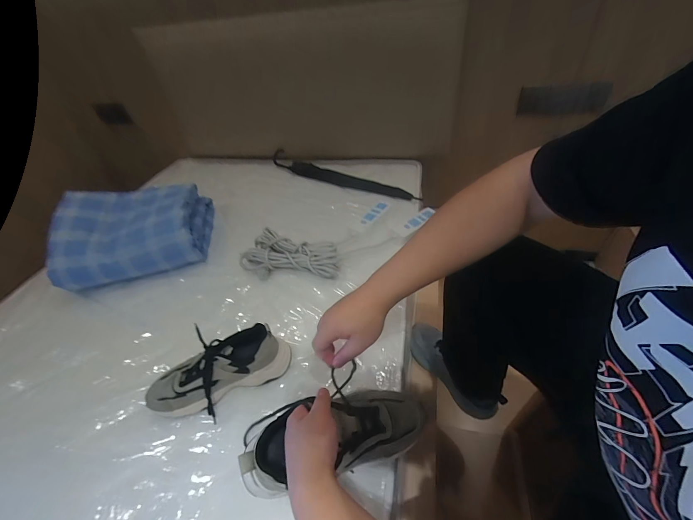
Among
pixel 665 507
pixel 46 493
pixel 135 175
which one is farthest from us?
pixel 135 175

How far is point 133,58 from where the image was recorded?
1.020 metres

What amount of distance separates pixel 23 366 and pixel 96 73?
3.260 ft

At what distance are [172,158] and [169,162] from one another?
0.084 feet

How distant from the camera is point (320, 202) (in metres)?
1.032

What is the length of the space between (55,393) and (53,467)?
14.0 centimetres

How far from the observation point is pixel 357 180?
1.099 metres

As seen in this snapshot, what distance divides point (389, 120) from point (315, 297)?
85.0 centimetres

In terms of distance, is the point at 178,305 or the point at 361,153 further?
the point at 361,153

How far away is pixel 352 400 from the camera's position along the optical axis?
0.462 m

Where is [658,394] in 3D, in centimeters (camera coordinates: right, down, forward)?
(24.1, 10.4, 23.4)

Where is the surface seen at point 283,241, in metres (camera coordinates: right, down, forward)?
(-0.179, -0.052, 0.862)

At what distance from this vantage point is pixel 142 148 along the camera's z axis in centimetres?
133.0

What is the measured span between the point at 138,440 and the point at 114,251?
471mm

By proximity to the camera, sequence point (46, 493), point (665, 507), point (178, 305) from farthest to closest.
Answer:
point (178, 305) → point (46, 493) → point (665, 507)

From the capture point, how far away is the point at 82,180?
52.45 inches

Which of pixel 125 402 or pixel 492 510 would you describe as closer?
pixel 125 402

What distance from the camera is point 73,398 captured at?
23.93 inches

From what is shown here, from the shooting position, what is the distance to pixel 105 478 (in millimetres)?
522

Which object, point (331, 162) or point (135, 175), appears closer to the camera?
point (331, 162)

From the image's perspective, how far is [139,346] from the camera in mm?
683

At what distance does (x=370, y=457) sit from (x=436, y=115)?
4.067ft

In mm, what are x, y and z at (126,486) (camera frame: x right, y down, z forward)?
(-368, 379, 505)
